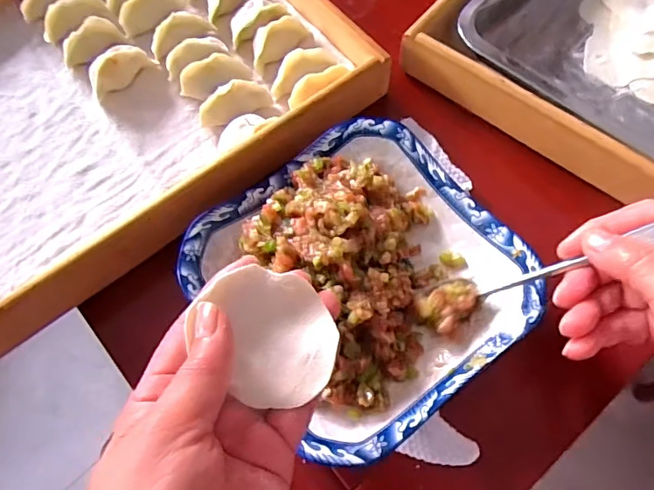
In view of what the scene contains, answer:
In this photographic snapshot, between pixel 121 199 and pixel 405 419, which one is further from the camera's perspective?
pixel 121 199

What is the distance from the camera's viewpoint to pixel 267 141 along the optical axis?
1.152ft

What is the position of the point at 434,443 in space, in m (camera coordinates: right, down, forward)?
(0.063, 0.116, 0.294)

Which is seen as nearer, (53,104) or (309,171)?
(309,171)

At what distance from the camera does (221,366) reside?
211mm

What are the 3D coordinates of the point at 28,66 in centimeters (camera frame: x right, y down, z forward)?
(-25.1, -15.0, 42.3)

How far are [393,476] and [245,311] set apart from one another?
14.5cm

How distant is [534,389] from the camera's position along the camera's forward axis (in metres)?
0.31

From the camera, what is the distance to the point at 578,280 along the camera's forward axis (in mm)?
269

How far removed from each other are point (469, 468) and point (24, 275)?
32.5 centimetres

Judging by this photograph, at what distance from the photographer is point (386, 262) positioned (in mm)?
318

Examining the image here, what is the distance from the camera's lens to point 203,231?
32.9cm

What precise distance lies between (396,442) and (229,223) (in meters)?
0.17

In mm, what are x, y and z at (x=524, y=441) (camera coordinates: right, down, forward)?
(118, 118, 303)

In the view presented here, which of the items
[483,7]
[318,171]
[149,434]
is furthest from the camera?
[483,7]

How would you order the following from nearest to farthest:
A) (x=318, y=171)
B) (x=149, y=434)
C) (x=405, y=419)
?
1. (x=149, y=434)
2. (x=405, y=419)
3. (x=318, y=171)

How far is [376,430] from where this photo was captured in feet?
0.92

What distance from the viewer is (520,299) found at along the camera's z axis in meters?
0.30

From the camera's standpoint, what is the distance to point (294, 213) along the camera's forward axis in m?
0.32

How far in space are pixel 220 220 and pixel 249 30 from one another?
17.2cm

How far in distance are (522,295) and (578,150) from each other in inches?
4.78

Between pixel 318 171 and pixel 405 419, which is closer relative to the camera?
pixel 405 419

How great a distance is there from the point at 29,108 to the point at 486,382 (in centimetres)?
40.3
